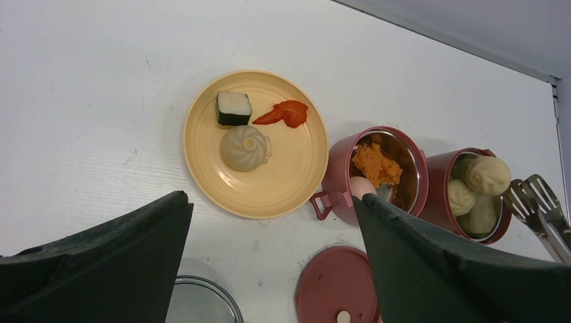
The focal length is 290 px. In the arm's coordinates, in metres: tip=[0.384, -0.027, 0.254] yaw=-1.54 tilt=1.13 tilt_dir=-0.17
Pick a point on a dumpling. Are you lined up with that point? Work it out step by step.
Dumpling: at (242, 147)
Going straight down, the gripper lands at: (206, 213)
Gap right in the image: about 0.033 m
Gap up in the image: about 0.080 m
Image right, in the arm's axes = (cos(yaw), sin(yaw)) = (cos(-1.54), sin(-1.54)) = (0.031, -1.000)
Image up, in the arm's axes = (-sin(yaw), cos(yaw)) = (1.000, 0.031)
Move = gap right * image right + gap up * image up = 0.033 * (0.031, -1.000) + 0.080 * (1.000, 0.031) = (0.081, -0.031) m
Target = tip + move = (0.384, -0.027) + (0.081, -0.031) = (0.465, -0.058) m
Distance to move = sqrt(0.081^2 + (-0.031)^2) = 0.087 m
Lined up (within 0.02 m)? 0.087 >= 0.02, so no
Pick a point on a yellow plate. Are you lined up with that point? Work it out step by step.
Yellow plate: at (262, 193)
Going straight down, the gripper lands at: (206, 213)
Gap right in the image: about 0.072 m
Gap up in the image: about 0.028 m
Image right, in the arm's axes = (cos(yaw), sin(yaw)) = (cos(-1.54), sin(-1.54)) = (0.031, -1.000)
Image up, in the arm's axes = (-sin(yaw), cos(yaw)) = (1.000, 0.031)
Move = gap right * image right + gap up * image up = 0.072 * (0.031, -1.000) + 0.028 * (1.000, 0.031) = (0.030, -0.071) m
Target = tip + move = (0.384, -0.027) + (0.030, -0.071) = (0.414, -0.098) m
Distance to move = sqrt(0.030^2 + (-0.071)^2) = 0.077 m
Lined up (within 0.02 m)? 0.077 >= 0.02, so no
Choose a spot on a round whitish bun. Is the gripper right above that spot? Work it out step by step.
Round whitish bun: at (488, 175)
Going straight down, the gripper lands at: (206, 213)
Gap right in the image: about 0.371 m
Gap up in the image: about 0.059 m
Image right, in the arm's axes = (cos(yaw), sin(yaw)) = (cos(-1.54), sin(-1.54)) = (0.031, -1.000)
Image up, in the arm's axes = (-sin(yaw), cos(yaw)) = (1.000, 0.031)
Move = gap right * image right + gap up * image up = 0.371 * (0.031, -1.000) + 0.059 * (1.000, 0.031) = (0.071, -0.369) m
Target = tip + move = (0.384, -0.027) + (0.071, -0.369) = (0.455, -0.396) m
Distance to move = sqrt(0.071^2 + (-0.369)^2) = 0.376 m
Lined up (within 0.02 m)? 0.376 >= 0.02, so no
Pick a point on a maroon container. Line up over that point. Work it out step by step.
Maroon container: at (437, 212)
Going straight down, the gripper lands at: (206, 213)
Gap right in the image: about 0.314 m
Gap up in the image: about 0.006 m
Image right, in the arm's axes = (cos(yaw), sin(yaw)) = (cos(-1.54), sin(-1.54)) = (0.031, -1.000)
Image up, in the arm's axes = (-sin(yaw), cos(yaw)) = (1.000, 0.031)
Move = gap right * image right + gap up * image up = 0.314 * (0.031, -1.000) + 0.006 * (1.000, 0.031) = (0.016, -0.314) m
Target = tip + move = (0.384, -0.027) + (0.016, -0.314) = (0.400, -0.341) m
Distance to move = sqrt(0.016^2 + (-0.314)^2) = 0.314 m
Already lined up (within 0.02 m)? 0.314 >= 0.02, so no
